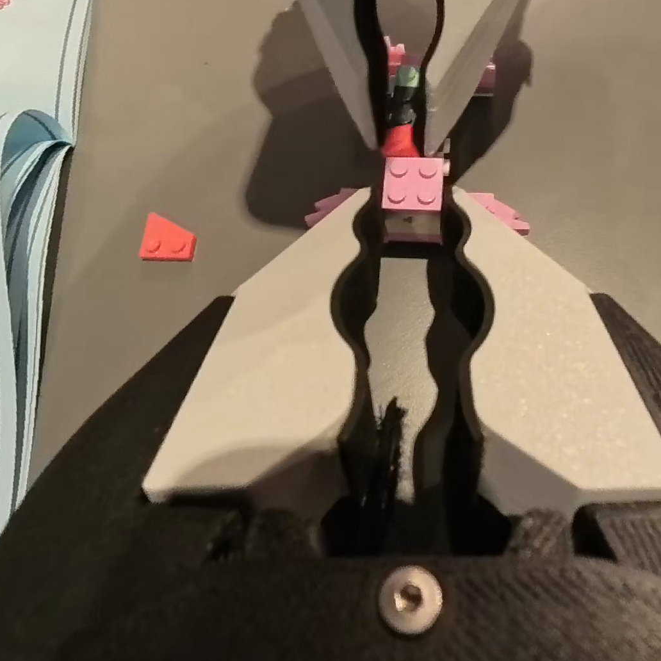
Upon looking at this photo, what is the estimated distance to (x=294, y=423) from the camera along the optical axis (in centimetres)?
7.7

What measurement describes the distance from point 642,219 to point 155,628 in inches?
6.28

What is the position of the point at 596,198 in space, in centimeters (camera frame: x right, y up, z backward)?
(8.8, 4.4, -15.1)

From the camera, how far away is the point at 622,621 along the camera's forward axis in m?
0.05

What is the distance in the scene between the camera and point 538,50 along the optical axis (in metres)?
0.17

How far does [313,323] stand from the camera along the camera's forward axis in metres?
0.09

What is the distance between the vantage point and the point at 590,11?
16.6 centimetres

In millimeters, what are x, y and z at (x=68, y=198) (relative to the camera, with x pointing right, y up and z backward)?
(-86, 49, -188)

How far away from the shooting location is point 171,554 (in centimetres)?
6.6

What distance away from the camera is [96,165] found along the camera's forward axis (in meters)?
0.19

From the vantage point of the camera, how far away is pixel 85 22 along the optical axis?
205 mm

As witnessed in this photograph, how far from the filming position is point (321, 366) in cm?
8.4

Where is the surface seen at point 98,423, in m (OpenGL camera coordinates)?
(-0.030, -0.011, -0.081)
